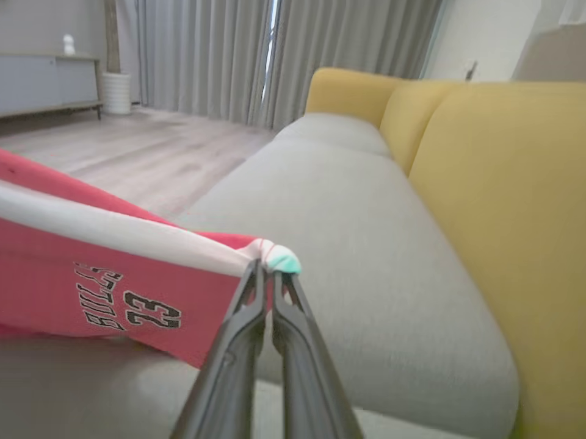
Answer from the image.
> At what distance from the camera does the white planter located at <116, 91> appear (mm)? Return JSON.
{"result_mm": 2718}
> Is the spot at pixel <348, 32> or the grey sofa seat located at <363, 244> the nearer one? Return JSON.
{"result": "grey sofa seat located at <363, 244>"}
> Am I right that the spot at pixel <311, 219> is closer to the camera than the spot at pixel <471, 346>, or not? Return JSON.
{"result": false}
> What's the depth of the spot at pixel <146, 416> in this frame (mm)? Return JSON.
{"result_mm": 196}
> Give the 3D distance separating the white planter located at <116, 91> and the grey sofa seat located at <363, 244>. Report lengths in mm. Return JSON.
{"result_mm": 3064}
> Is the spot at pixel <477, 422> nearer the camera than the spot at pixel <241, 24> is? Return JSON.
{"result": true}
